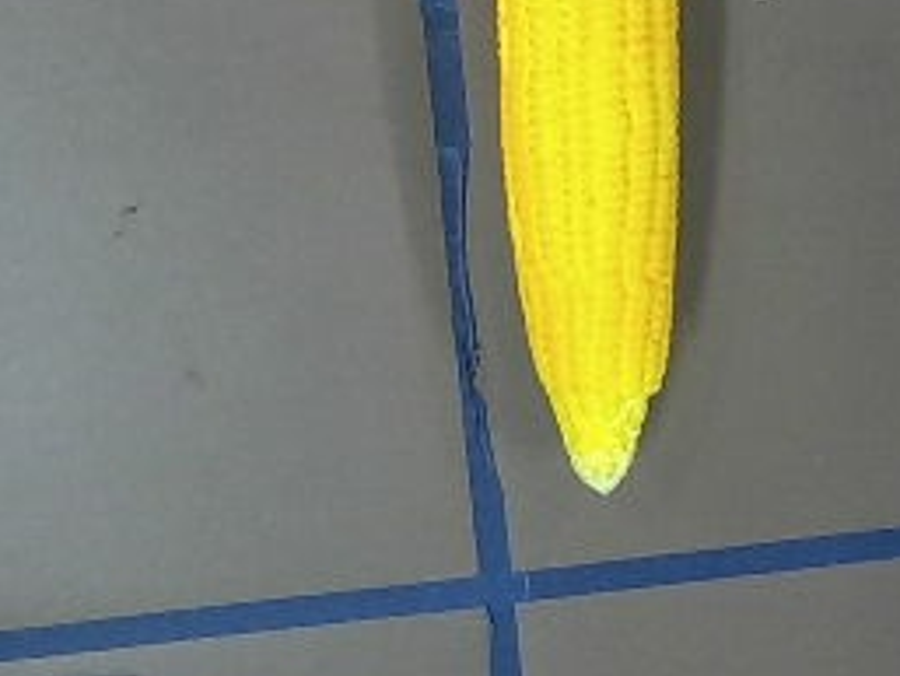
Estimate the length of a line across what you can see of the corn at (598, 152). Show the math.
Real size ~ 4.6 cm
Edge pixels: (502, 152), (677, 152)
Size in the image = 677 - 502 = 175 px
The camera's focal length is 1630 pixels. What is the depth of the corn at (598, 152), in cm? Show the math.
Distance = focal length * real size / size in the image = 1630 * 4.6 / 175 = 42.8 cm
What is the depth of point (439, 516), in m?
0.49
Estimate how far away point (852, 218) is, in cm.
47.6
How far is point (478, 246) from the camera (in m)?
0.47
